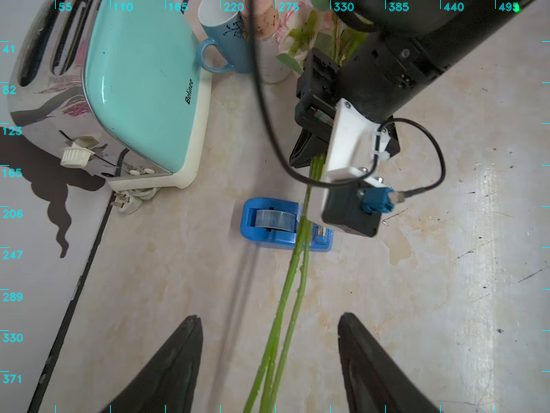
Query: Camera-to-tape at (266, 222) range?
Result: 0.275 metres
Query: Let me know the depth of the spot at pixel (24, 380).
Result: 0.374 metres
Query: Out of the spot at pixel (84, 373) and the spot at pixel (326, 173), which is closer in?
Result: the spot at pixel (326, 173)
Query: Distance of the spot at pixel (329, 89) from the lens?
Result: 0.184 metres
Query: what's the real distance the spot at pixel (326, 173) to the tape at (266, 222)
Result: 0.122 metres
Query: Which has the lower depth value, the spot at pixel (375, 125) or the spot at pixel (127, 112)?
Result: the spot at pixel (375, 125)
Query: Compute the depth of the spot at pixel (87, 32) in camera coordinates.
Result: 0.232 metres
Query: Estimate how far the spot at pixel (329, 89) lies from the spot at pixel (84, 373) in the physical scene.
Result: 0.500 metres
